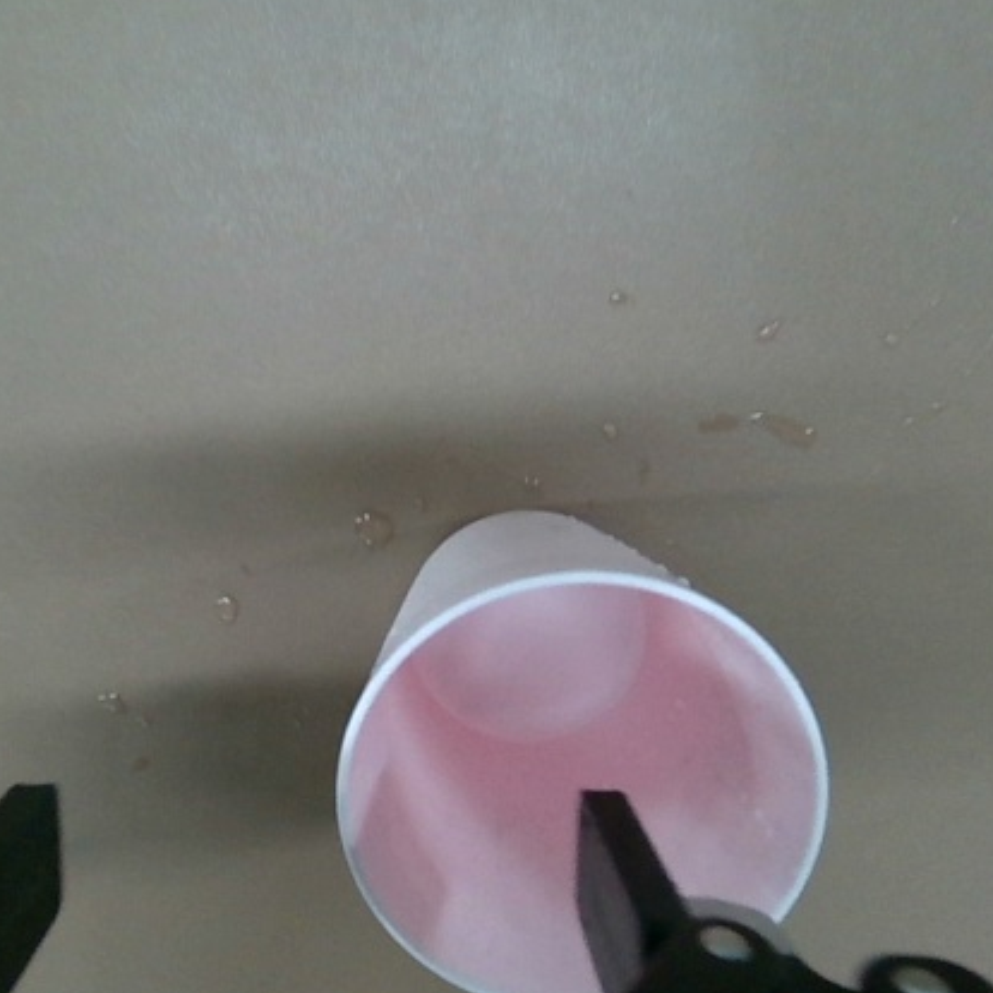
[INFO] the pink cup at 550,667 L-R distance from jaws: right 5.2 centimetres
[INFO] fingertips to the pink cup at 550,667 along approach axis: 6.3 centimetres
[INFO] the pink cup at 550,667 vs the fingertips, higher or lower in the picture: higher
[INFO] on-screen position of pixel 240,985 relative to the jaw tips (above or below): below
